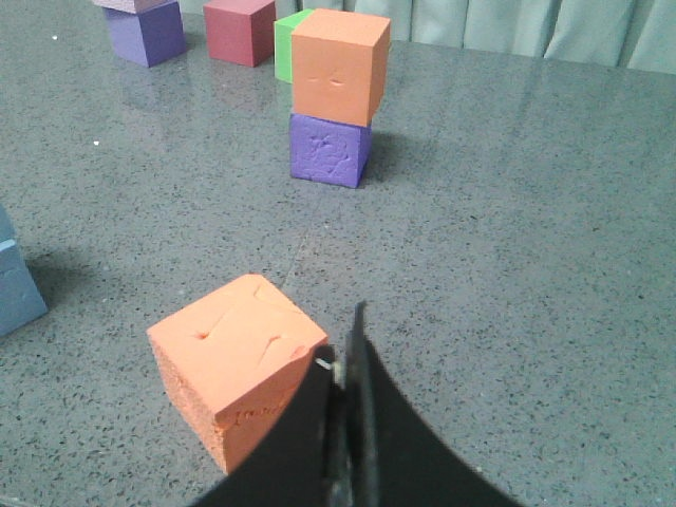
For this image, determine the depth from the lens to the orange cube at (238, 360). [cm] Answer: approximately 23.5 centimetres
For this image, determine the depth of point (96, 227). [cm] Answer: approximately 39.1 centimetres
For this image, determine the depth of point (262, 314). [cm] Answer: approximately 25.6 centimetres
